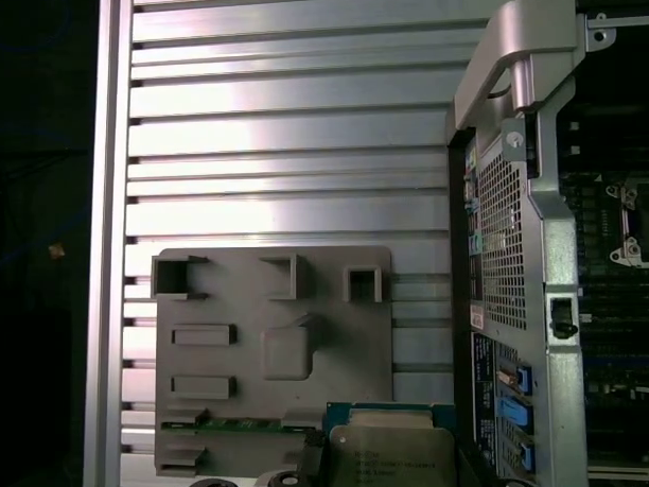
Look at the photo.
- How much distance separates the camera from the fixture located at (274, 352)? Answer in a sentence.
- The range from the camera to the fixture located at (274, 352) is 9.3 inches.
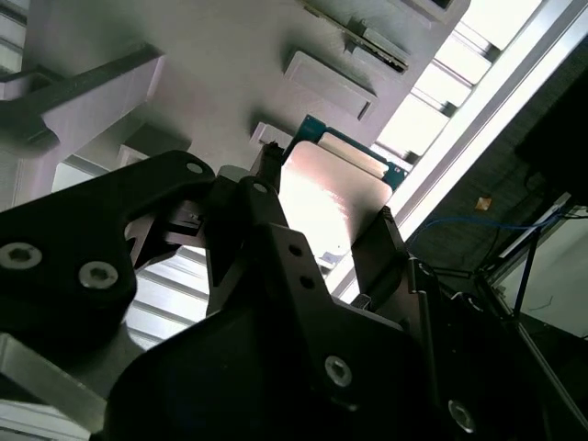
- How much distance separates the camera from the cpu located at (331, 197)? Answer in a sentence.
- The range from the camera to the cpu located at (331, 197) is 5.8 inches.
